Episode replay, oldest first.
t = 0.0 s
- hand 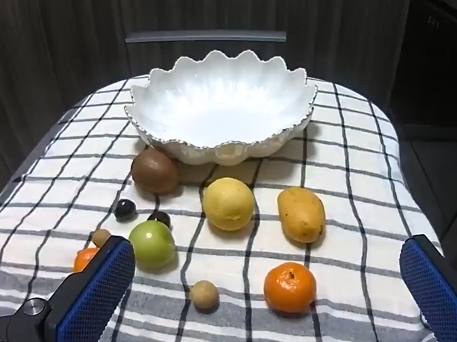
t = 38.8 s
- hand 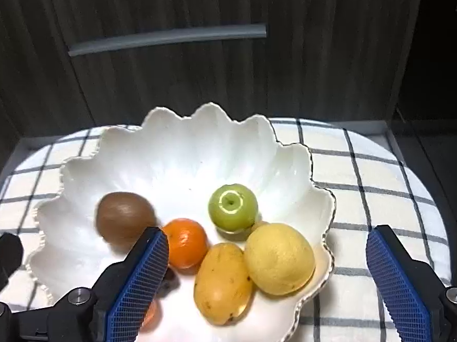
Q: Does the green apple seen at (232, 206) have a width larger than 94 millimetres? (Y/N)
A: N
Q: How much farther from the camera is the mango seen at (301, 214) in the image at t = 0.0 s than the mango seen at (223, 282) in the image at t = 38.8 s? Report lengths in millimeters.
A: 86 millimetres
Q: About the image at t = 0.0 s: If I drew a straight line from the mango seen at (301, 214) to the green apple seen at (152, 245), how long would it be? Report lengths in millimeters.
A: 153 millimetres
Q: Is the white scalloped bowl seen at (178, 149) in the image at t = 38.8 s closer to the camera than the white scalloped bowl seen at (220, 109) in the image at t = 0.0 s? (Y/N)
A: Y
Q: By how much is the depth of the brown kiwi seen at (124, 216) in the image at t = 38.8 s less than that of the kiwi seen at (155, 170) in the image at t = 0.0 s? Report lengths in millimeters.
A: 110 millimetres
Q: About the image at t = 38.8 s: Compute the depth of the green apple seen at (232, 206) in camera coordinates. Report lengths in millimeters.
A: 290 millimetres
